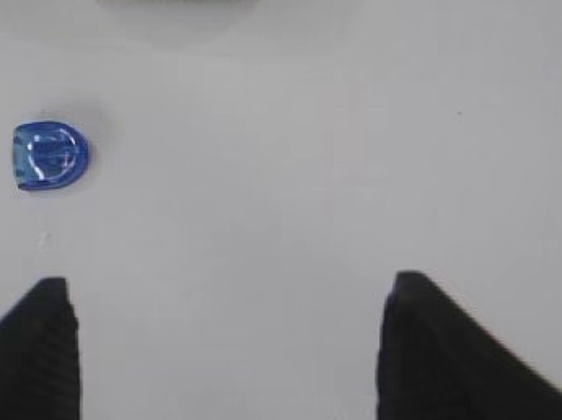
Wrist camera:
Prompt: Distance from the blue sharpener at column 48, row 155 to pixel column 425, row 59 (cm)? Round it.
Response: Roughly 22 cm in a straight line.

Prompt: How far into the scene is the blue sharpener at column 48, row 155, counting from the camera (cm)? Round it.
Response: About 43 cm from the camera.

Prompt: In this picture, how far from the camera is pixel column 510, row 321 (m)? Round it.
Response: It's about 0.45 m away.

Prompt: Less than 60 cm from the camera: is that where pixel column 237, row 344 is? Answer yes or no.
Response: yes

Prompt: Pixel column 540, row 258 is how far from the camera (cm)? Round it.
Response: The camera is 45 cm from pixel column 540, row 258.

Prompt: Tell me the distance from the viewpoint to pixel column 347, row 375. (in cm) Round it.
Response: Somewhere near 44 cm.

